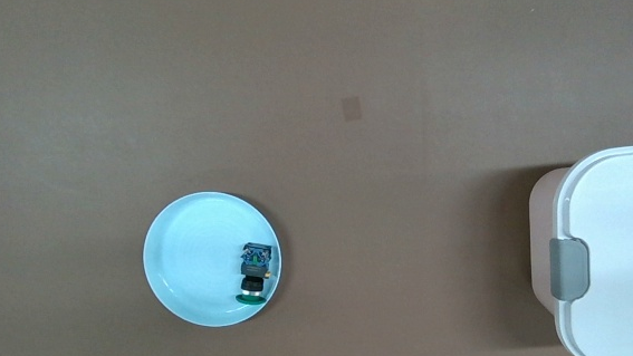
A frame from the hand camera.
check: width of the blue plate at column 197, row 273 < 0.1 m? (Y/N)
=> N
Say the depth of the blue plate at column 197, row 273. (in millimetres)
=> 592 mm
